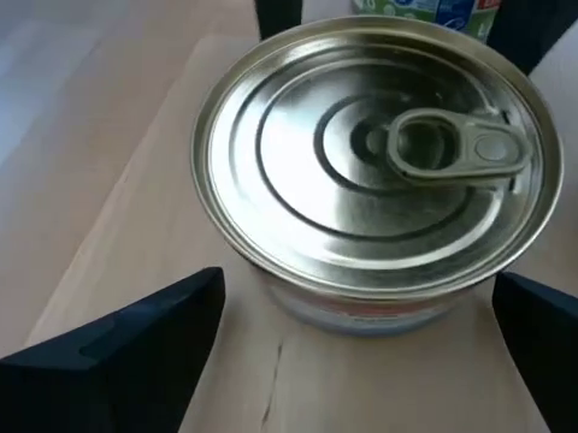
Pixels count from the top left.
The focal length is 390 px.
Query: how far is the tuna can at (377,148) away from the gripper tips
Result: 40 millimetres
